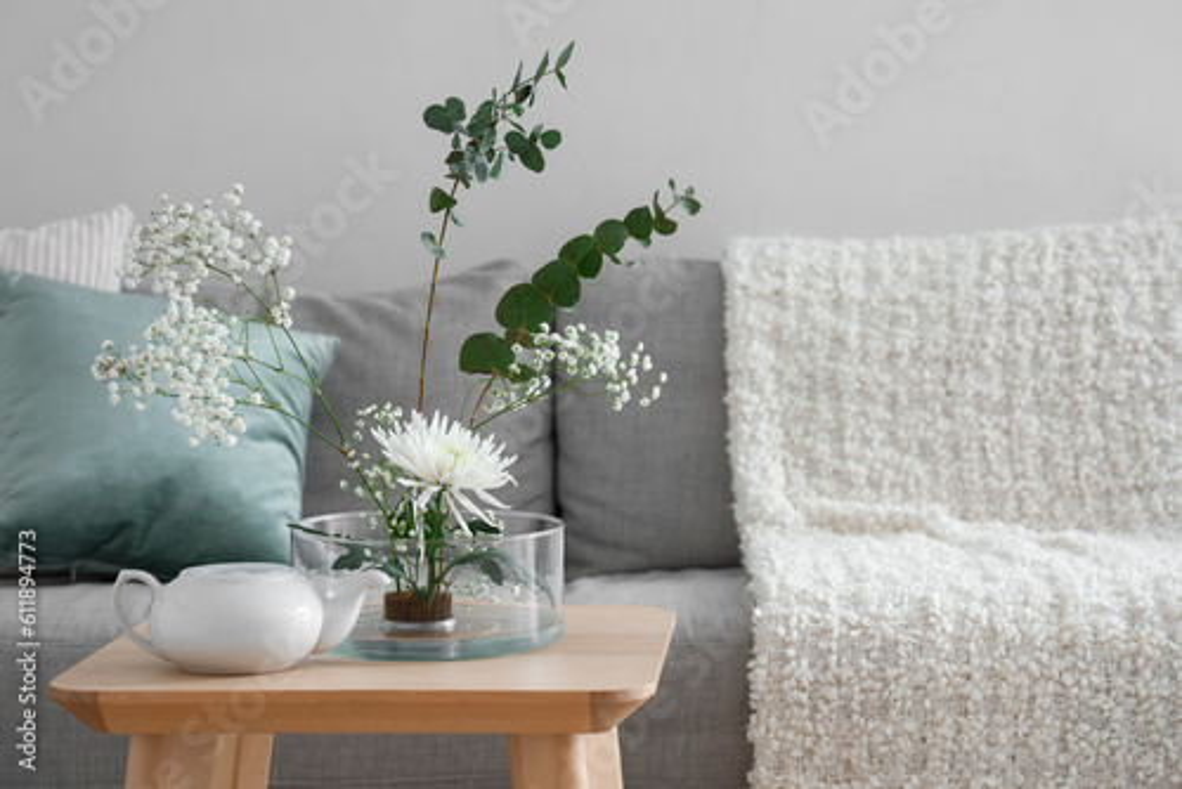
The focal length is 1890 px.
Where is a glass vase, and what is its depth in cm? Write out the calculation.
Location: (443, 587)
Opposite edges: (296, 568), (561, 598)
Span in pixels = √((561 - 296)² + (598 - 568)²) = 267 px
True span ≈ 19.8 cm
Distance from the camera = focal length · true span / span in pixels = 1890 · 19.8 / 267 = 140.2 cm
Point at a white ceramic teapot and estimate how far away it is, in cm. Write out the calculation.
Location: (247, 615)
Opposite edges: (119, 622), (388, 582)
Span in pixels = √((388 - 119)² + (622 - 582)²) = 272 px
True span ≈ 19.0 cm
Distance from the camera = focal length · true span / span in pixels = 1890 · 19.0 / 272 = 132.0 cm
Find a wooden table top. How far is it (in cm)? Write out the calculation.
Location: (386, 690)
Opposite edges: (55, 700), (660, 672)
Span in pixels = √((660 - 55)² + (700 - 672)²) = 606 px
True span ≈ 41.4 cm
Distance from the camera = focal length · true span / span in pixels = 1890 · 41.4 / 606 = 129.1 cm
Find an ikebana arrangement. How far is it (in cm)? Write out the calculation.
Location: (388, 438)
Opposite edges: (95, 376), (639, 348)
Span in pixels = √((639 - 95)² + (376 - 348)²) = 545 px
True span ≈ 41.0 cm
Distance from the camera = focal length · true span / span in pixels = 1890 · 41.0 / 545 = 142.2 cm
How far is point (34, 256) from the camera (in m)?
2.23
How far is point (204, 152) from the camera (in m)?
2.59
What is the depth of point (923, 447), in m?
2.17
